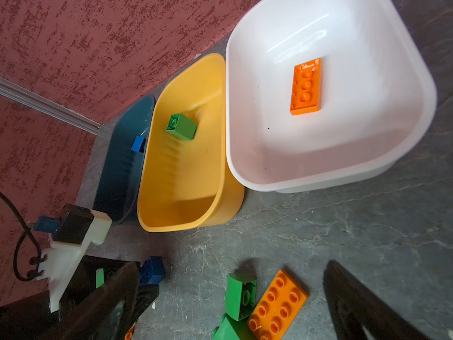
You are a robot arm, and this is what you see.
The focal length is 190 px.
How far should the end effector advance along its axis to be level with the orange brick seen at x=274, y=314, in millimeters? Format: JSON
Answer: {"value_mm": 42}
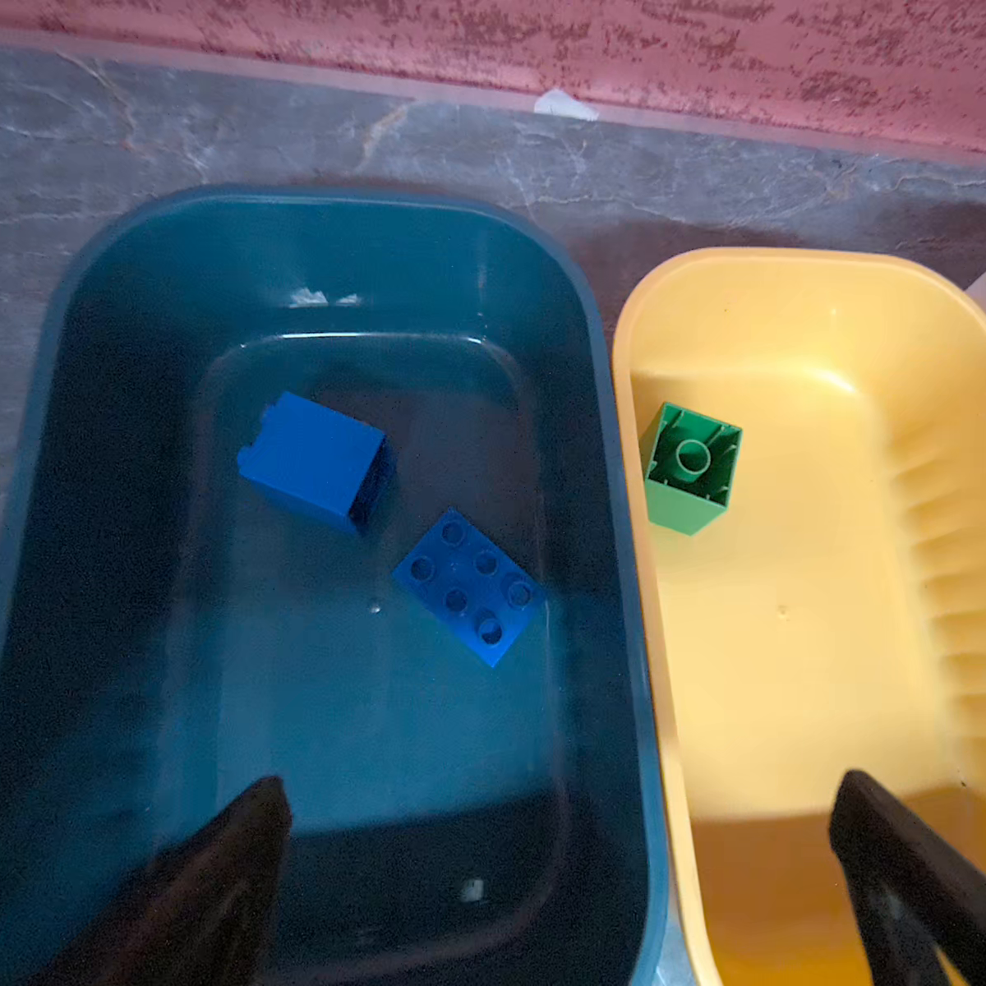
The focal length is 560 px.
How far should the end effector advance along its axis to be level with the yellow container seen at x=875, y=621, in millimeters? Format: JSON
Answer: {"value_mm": 130}
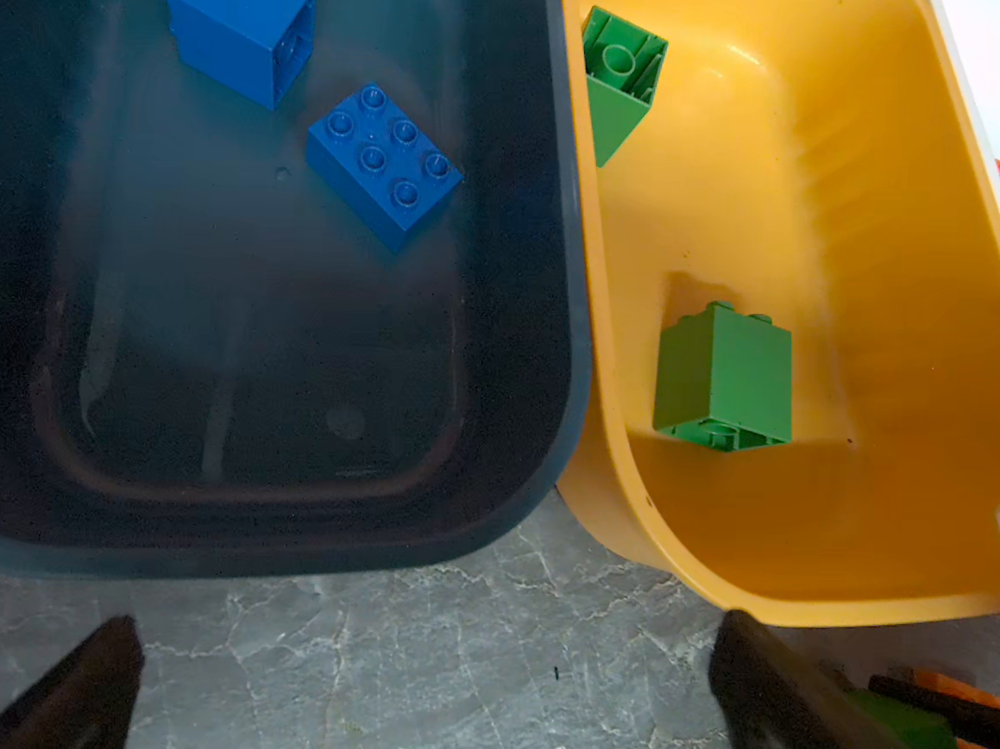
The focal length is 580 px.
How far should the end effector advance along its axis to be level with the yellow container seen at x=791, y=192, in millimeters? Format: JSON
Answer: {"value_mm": 202}
